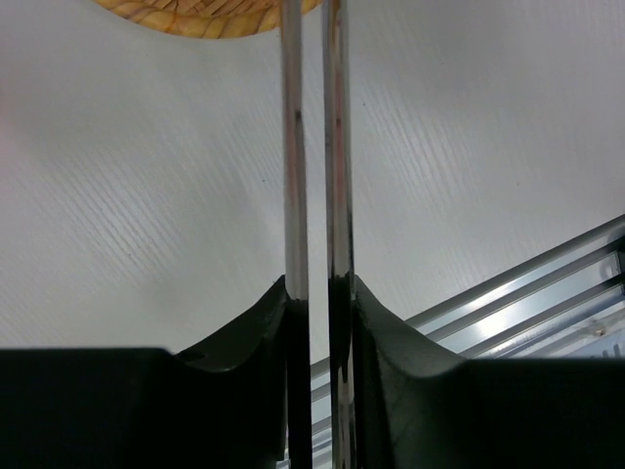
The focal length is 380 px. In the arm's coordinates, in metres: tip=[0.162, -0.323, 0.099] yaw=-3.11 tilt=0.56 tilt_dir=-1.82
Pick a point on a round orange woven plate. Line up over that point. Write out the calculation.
Round orange woven plate: at (191, 19)
Where the gripper would land: (298, 222)
Offset right in the image ≈ -0.046 m
Offset up in the image ≈ 0.103 m
Image right, in the arm's axes = (cos(yaw), sin(yaw)) = (cos(-3.11), sin(-3.11)) = (-1.000, -0.032)
Image up, in the arm's axes = (-sin(yaw), cos(yaw)) = (0.032, -1.000)
Move = offset right × image right + offset up × image up = -0.046 × (-1.000, -0.032) + 0.103 × (0.032, -1.000) = (0.049, -0.102) m
Goal = tip + move = (0.162, -0.323) + (0.049, -0.102) = (0.211, -0.425) m
Distance to move = √(0.049² + (-0.102)²) = 0.113 m
Lined up to begin with (within 0.02 m)? 0.113 ≥ 0.02, so no
